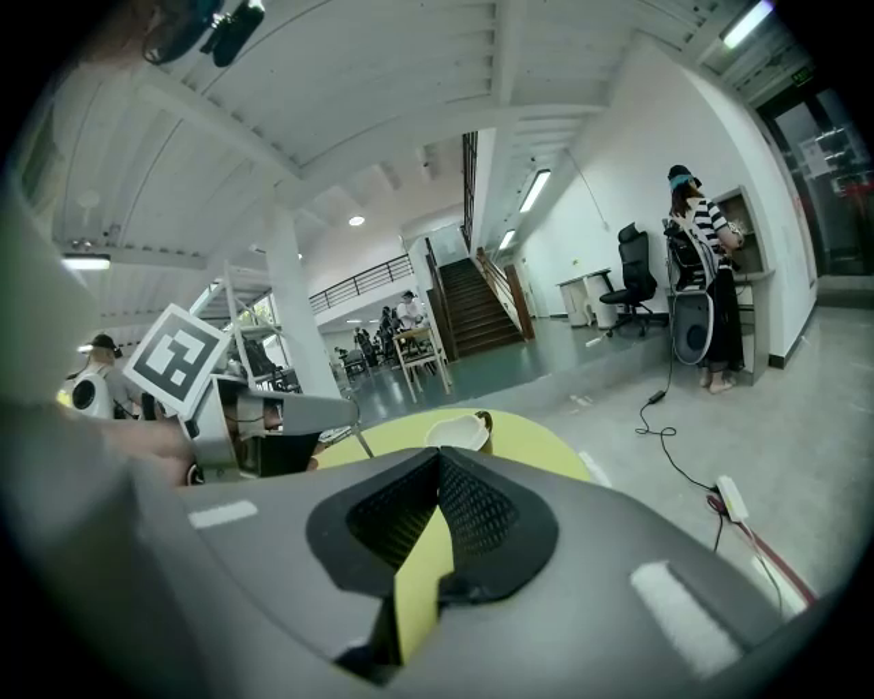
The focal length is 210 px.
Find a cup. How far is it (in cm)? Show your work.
Location: (458, 432)
Opposite edges: (434, 425), (490, 431)
Size in the image = sqrt((490 - 434)**2 + (431 - 425)**2) = 56 px
True size ~ 8.3 cm
Depth = focal length * true size / size in the image = 210 * 8.3 / 56 = 31.1 cm
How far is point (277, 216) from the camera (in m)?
1.455
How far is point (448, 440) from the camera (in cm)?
29.4
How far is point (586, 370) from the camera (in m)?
1.489
